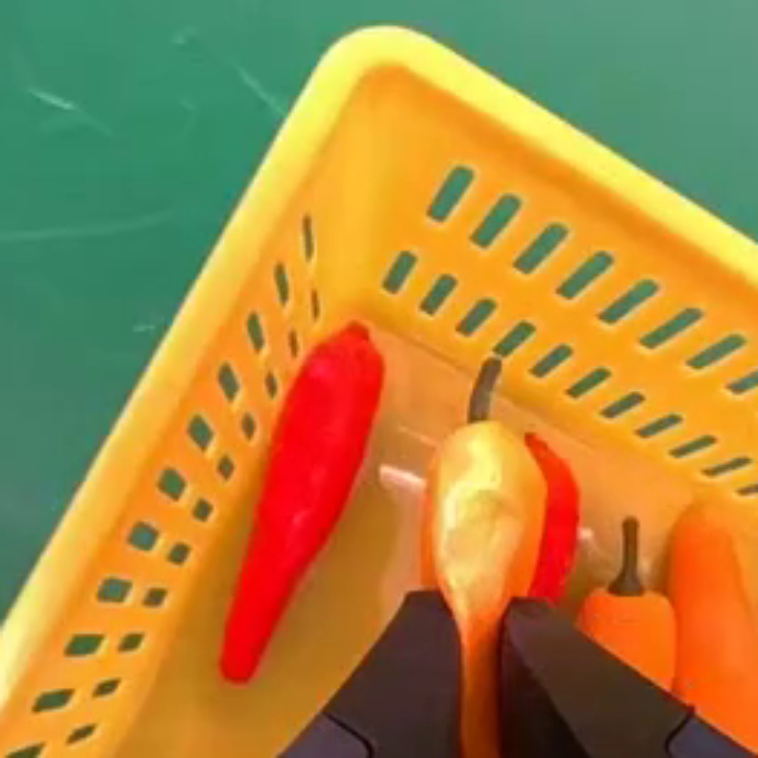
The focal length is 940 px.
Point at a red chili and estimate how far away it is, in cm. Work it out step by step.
Location: (330, 407)
Edges: (239, 681), (358, 325)
Span in pixels = sqrt((358 - 239)^2 + (681 - 325)^2) = 375 px
True span: about 5.7 cm
Distance from the camera = focal length * true span / span in pixels = 940 * 5.7 / 375 = 14.3 cm
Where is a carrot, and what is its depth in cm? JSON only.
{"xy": [727, 681], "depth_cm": 14.4}
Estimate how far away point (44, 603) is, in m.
0.094
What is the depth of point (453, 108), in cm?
10.2
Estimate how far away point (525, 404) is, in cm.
15.8
